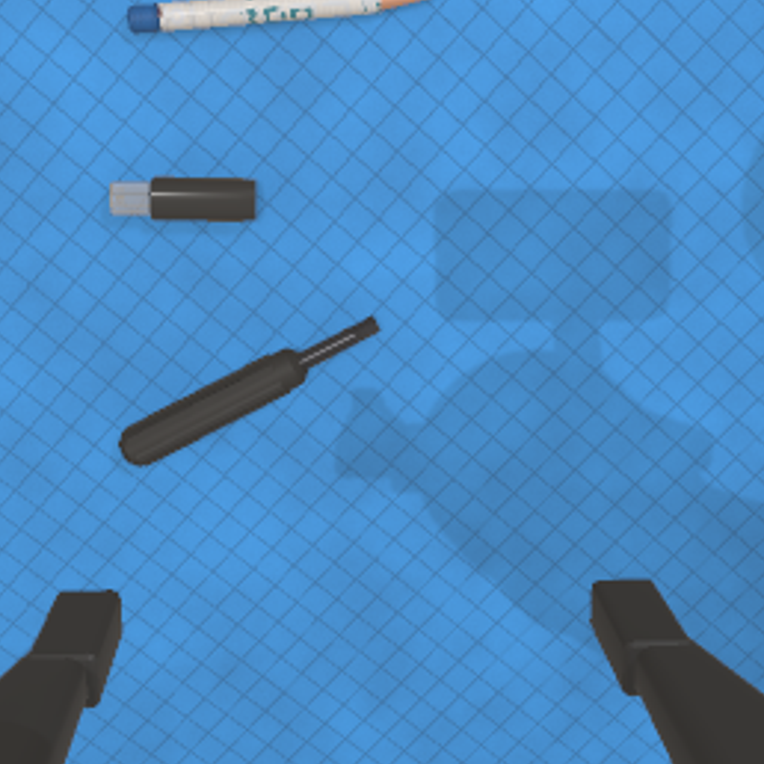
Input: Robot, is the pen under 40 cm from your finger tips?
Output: Yes
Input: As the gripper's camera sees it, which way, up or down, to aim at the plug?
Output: Up
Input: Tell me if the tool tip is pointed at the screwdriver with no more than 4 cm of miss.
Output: No
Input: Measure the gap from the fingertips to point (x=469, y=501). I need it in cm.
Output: About 29 cm
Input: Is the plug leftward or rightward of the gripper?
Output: Left
